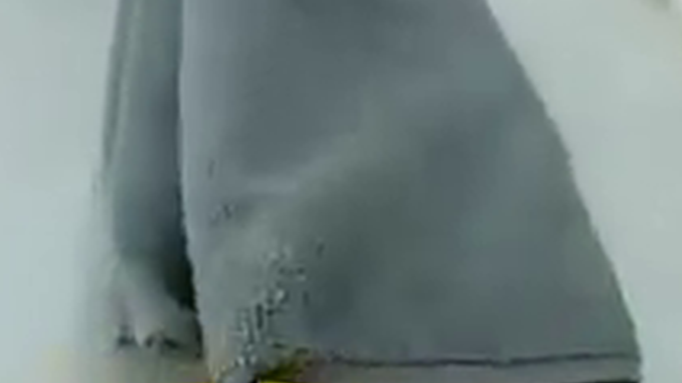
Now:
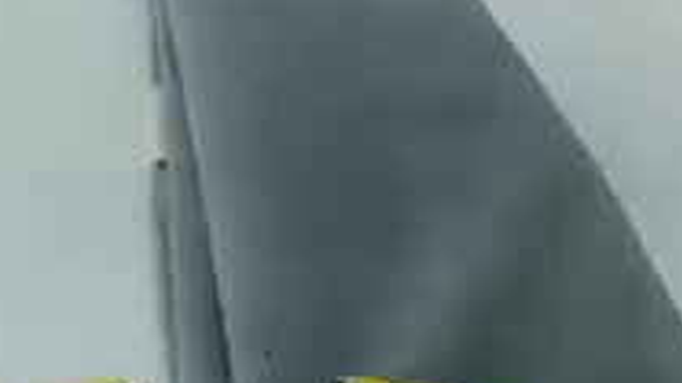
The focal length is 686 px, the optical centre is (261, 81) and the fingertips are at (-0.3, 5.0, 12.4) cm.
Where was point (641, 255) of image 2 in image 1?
[571, 182]
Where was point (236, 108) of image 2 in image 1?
out of view
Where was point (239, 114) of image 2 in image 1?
out of view
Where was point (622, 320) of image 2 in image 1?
[546, 220]
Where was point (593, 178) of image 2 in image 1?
[535, 107]
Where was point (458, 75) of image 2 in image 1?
out of view
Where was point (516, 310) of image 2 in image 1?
[445, 173]
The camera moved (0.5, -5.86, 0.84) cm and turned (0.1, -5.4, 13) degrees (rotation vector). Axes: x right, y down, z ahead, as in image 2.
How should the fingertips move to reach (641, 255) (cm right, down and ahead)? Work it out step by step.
Match in image 1: (571, 182)
Lens distortion: too large to triangulate
Depth by eye ≈ 23.1 cm
Right of the camera ≈ 14.8 cm
Down from the camera ≈ 6.8 cm
From the fingertips = (right, down, depth) - fingertips = (14.8, 6.8, 23.1) - (-0.3, 5.0, 12.4) = (15.1, 1.8, 10.7) cm
Between the fingers? no
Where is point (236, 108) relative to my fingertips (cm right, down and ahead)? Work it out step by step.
Match in image 1: out of view, so can't triangulate
Depth by eye ≈ 24.7 cm
Right of the camera = (x - centre x) × depth / focal length = (236 - 261) × 24.7 / 686 = -0.9 cm
Down from the camera = (y - centre y) × depth / focal length = (108 - 81) × 24.7 / 686 = 1.0 cm
From the fingertips = (right, down, depth) - fingertips = (-0.9, 1.0, 24.7) - (-0.3, 5.0, 12.4) = (-0.6, -4.0, 12.3) cm
Between the fingers? no
